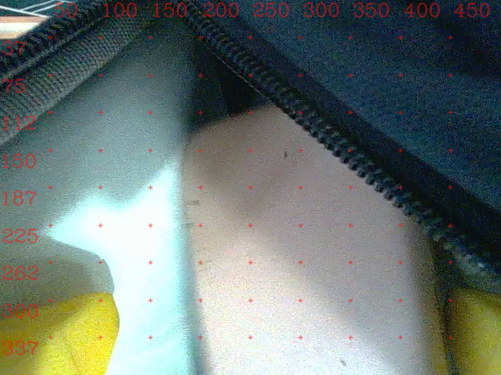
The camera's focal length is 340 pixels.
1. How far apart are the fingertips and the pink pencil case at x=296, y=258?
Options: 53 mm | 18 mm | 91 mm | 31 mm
18 mm
